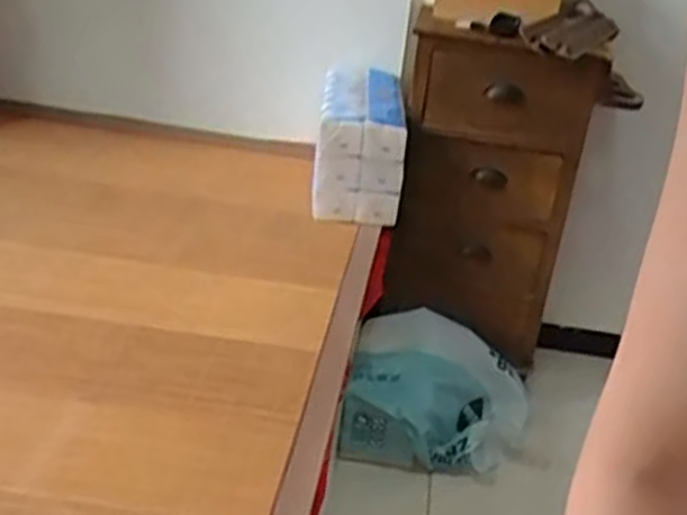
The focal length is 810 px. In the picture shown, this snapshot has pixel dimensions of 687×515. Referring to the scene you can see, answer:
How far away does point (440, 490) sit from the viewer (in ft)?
5.60

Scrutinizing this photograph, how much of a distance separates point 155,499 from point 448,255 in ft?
3.42

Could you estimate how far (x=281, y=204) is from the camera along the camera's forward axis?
184.7 centimetres

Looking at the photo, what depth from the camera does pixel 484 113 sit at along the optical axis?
1.73m

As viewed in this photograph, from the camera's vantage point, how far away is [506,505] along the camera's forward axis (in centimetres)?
167.2

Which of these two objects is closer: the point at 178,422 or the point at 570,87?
the point at 178,422

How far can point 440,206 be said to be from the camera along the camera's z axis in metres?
1.83

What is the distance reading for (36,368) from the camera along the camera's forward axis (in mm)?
1260

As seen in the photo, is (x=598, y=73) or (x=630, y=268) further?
(x=630, y=268)

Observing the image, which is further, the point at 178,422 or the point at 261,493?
the point at 178,422

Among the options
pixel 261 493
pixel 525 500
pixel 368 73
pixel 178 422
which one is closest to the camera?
pixel 261 493

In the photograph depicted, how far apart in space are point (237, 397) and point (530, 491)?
790 millimetres

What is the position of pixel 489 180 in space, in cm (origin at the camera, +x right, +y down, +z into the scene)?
(32.9, -17.3, 180.4)

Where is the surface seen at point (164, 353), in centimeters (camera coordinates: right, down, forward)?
(-28.2, 15.2, 129.3)

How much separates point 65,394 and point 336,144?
0.77 meters

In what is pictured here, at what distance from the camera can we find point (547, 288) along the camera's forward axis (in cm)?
192.5

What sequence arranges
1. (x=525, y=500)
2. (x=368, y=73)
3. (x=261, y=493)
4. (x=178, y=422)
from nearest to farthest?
1. (x=261, y=493)
2. (x=178, y=422)
3. (x=525, y=500)
4. (x=368, y=73)

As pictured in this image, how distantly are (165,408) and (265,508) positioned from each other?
0.27 metres

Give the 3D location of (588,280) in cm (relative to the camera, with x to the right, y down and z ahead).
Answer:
(61.9, 5.8, 201.3)

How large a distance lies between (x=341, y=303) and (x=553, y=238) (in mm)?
648

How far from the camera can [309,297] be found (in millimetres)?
1504

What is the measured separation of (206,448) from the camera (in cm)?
108.9

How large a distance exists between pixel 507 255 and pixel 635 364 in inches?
62.00
